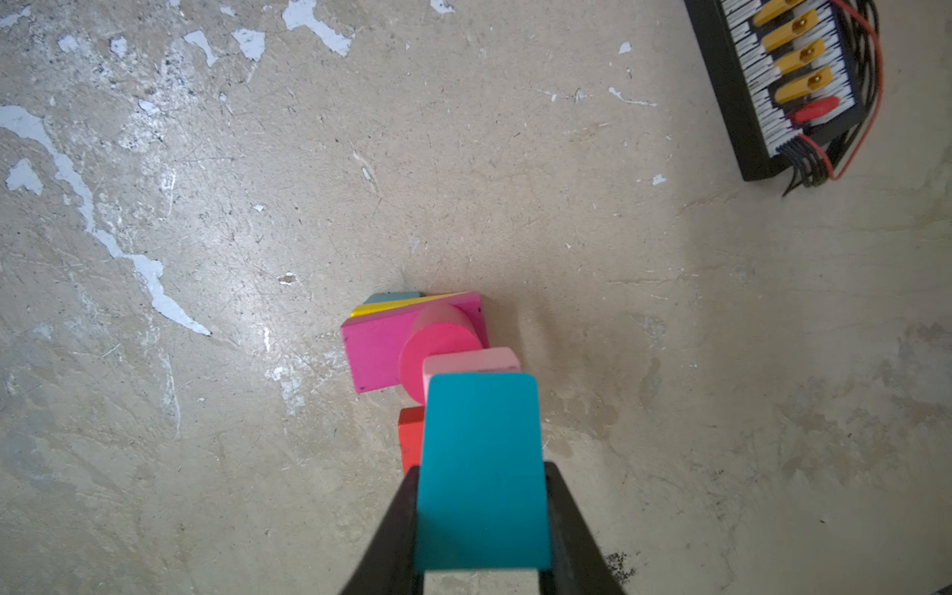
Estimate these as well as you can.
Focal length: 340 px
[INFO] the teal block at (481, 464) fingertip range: 20 mm
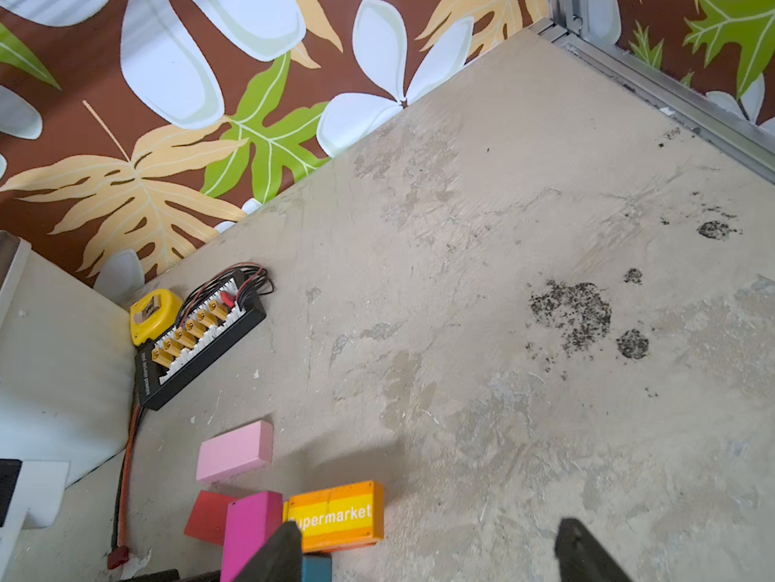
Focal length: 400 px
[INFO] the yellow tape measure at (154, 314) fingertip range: 449 mm
